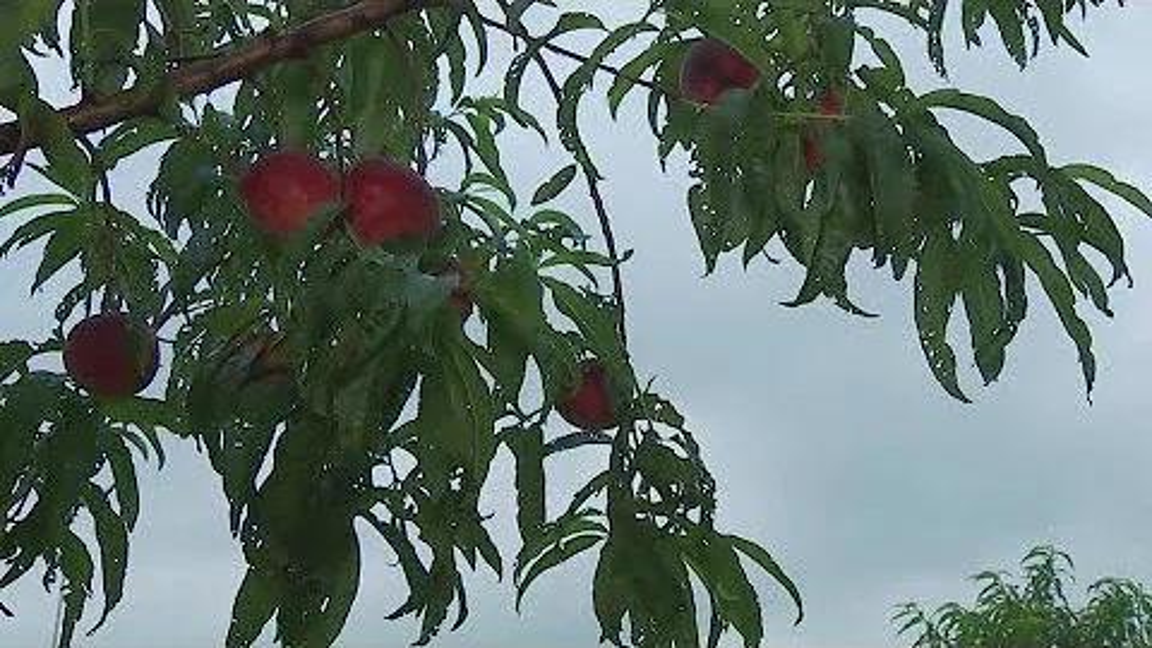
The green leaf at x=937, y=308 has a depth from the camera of 2.03 m.
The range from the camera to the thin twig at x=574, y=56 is 2.10 m.
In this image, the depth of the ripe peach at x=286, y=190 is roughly 1.98 m.
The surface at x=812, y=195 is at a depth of 2.00 m.
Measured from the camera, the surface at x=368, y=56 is 2.25 m away.
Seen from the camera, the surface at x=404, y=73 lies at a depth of 2.27 m.
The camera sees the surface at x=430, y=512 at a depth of 2.07 m.
